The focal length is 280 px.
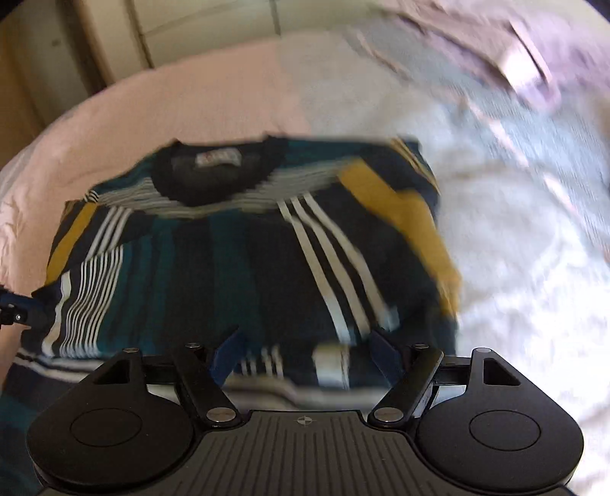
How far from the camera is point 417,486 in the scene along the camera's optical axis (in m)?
0.04

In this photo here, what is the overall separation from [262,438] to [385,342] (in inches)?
2.87

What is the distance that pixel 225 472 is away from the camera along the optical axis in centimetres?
3.9

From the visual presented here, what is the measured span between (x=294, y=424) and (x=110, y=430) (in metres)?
0.04

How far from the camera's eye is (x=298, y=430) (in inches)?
2.08

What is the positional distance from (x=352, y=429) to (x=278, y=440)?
16 millimetres

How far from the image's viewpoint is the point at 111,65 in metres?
1.26

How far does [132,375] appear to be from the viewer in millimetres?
64

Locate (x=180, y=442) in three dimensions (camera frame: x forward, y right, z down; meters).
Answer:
(0.044, -0.025, 0.035)

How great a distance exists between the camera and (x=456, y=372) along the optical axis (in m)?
0.08

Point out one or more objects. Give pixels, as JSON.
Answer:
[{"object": "pale patterned sheet", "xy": [515, 229]}]

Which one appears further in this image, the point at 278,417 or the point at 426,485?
the point at 278,417

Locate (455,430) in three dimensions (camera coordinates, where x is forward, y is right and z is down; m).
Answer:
(0.047, 0.031, 0.035)

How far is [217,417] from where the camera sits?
5.4 cm

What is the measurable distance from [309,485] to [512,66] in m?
0.66

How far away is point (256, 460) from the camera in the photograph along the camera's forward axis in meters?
0.04
